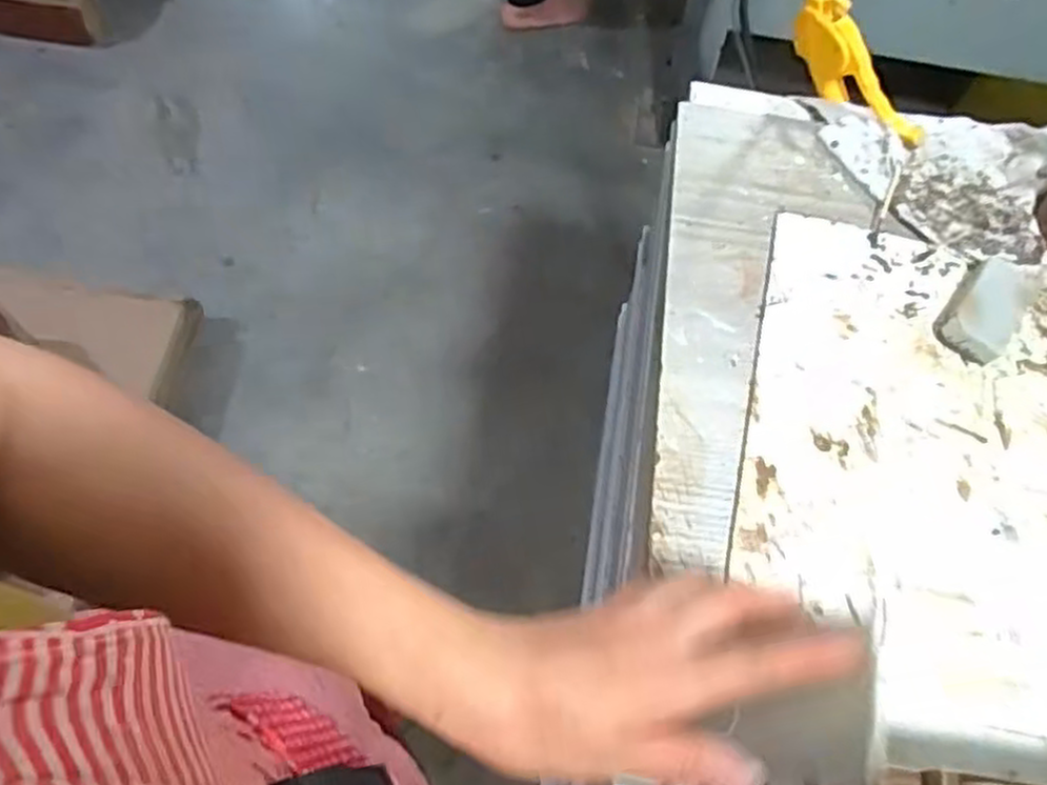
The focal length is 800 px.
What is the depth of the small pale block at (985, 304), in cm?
50.4
